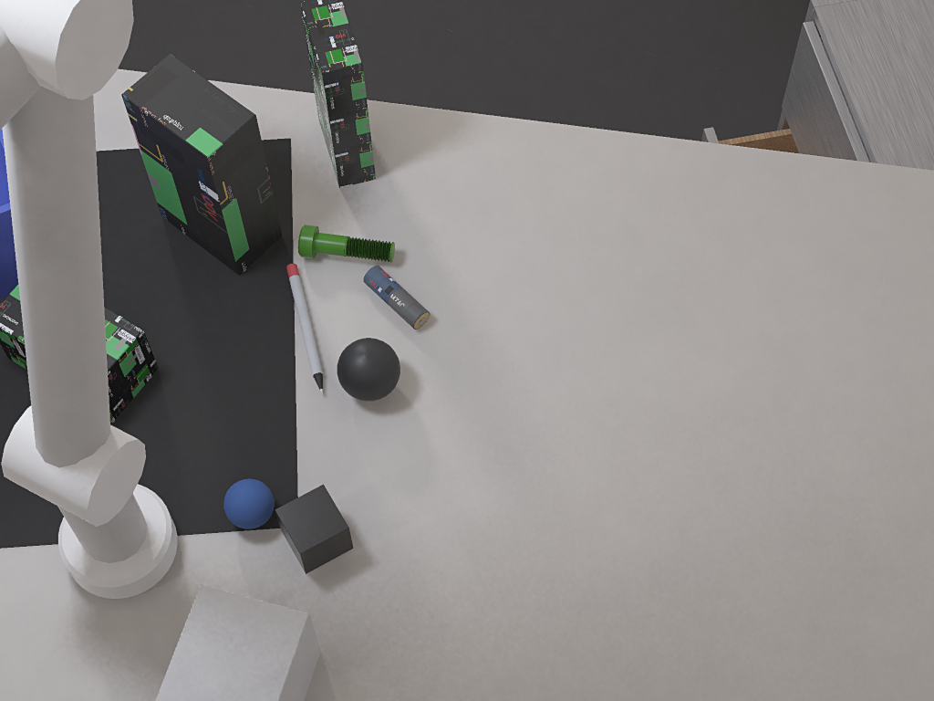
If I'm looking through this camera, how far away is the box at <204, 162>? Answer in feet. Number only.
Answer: 4.4
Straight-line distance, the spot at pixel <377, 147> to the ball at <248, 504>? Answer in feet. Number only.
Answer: 1.4
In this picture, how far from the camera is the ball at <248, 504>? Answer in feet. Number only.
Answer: 4.4
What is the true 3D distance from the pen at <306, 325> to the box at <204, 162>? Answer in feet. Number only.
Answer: 0.6
